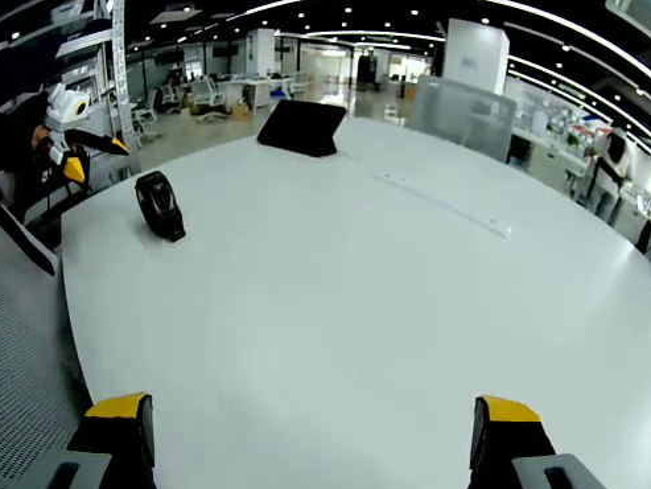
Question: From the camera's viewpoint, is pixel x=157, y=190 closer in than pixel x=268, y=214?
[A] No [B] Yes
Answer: [B]

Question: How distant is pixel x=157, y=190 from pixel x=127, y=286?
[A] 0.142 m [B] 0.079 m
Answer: [A]

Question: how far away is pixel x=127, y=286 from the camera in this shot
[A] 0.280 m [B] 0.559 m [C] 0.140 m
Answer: [A]

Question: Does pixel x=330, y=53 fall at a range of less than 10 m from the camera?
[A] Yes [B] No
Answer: [A]

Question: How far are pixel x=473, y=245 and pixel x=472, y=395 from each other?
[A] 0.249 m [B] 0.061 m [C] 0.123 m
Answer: [A]

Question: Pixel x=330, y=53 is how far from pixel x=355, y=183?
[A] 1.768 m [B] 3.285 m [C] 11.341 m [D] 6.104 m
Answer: [D]

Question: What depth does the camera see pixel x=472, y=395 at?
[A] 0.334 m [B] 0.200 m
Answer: [B]

